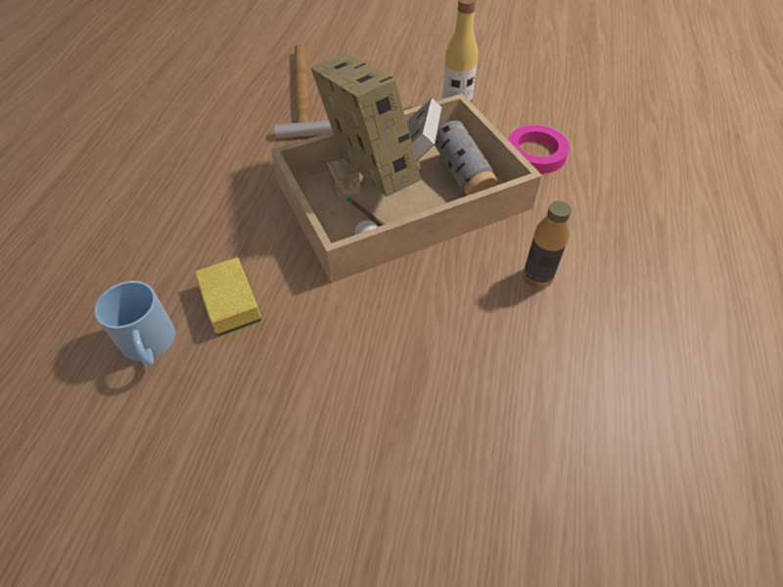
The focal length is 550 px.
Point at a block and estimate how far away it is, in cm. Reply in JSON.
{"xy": [343, 178], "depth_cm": 95.2}
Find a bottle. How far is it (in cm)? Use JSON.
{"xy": [461, 55], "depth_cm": 100.1}
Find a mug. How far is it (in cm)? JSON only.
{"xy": [140, 333], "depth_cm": 73.9}
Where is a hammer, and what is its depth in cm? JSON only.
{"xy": [301, 105], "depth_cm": 111.3}
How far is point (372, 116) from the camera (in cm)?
76.9
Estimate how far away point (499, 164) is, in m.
0.995
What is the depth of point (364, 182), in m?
1.006
